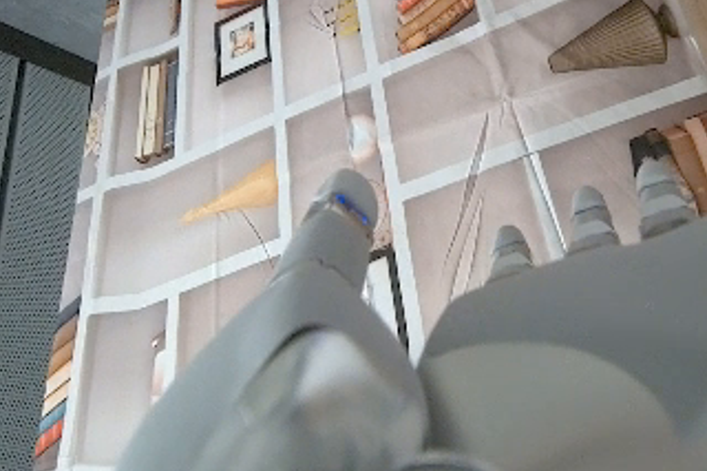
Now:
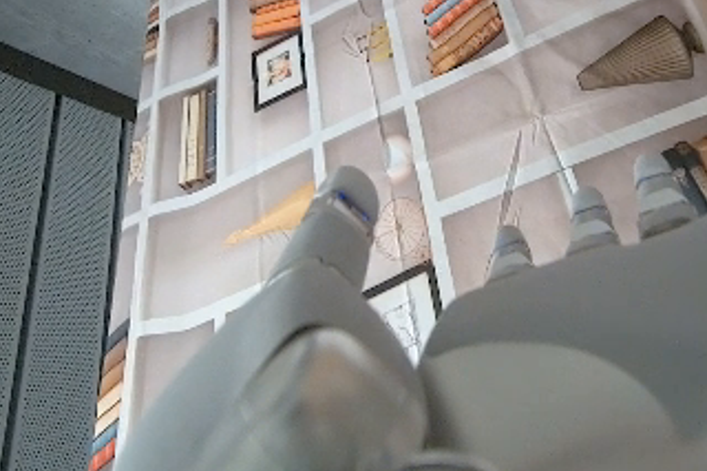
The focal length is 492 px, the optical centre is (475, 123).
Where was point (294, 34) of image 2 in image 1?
[260, 5]
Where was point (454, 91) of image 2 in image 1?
[421, 70]
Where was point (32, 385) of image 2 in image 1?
out of view
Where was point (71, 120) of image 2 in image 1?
[35, 87]
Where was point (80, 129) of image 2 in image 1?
[45, 97]
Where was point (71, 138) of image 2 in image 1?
[36, 107]
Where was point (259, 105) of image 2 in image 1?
[221, 78]
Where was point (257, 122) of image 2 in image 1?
[218, 96]
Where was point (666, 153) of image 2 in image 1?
[634, 140]
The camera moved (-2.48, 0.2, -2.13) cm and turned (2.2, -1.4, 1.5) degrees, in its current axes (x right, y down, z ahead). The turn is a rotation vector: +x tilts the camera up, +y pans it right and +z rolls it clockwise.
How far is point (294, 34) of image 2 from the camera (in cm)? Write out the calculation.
Same point in image 1: (260, 5)
Lens distortion: small, but non-square pixels can throw off triangulation
Estimated depth: about 77.3 cm
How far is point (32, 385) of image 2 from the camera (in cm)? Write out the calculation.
Same point in image 1: out of view, so can't triangulate
Estimated depth: about 113.0 cm
